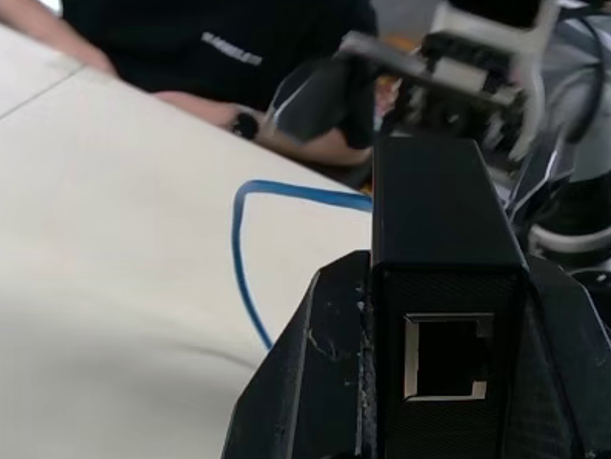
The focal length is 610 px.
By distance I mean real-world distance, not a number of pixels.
est. distance the point at (604, 6) to the point at (394, 371) - 20.0 centimeters
box (x, y) - (440, 361)
the point at (336, 102) camera distance - 23.4 centimeters
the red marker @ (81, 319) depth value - Red marker not found
